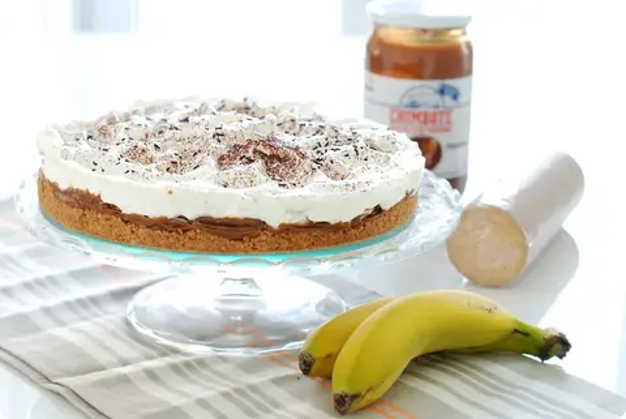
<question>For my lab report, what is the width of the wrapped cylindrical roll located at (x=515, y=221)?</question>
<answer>Approx. 0.2 feet.</answer>
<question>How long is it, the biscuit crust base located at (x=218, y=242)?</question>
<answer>Approx. 0.8 feet.</answer>
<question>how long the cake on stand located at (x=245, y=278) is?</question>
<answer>Approx. 0.9 feet.</answer>
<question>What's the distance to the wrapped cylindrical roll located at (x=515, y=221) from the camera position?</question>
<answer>Approx. 4.6 feet.</answer>
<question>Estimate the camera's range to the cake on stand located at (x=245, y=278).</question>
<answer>Approx. 4.6 feet.</answer>
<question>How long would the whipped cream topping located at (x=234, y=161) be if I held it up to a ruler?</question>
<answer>Approx. 0.8 feet.</answer>
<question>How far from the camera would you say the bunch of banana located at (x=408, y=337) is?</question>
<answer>Approx. 4.1 feet.</answer>
